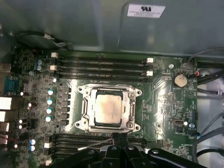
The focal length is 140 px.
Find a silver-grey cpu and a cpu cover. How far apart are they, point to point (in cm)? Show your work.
Silver-grey cpu: at (107, 109), depth ≈ 21.3 cm
Cpu cover: at (130, 109), depth ≈ 21.6 cm
Gap across the image ≈ 3.6 cm
Depth gap = 21.6 - 21.3 = 0.3 cm
Distance = sqrt(gap across the image^2 + depth gap^2) = sqrt(3.6^2 + 0.3^2) = 3.6 cm
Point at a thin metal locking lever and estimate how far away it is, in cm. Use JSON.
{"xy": [100, 142], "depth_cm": 21.0}
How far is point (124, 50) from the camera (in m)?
0.22
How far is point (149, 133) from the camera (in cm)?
21.9
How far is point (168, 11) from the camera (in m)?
0.12
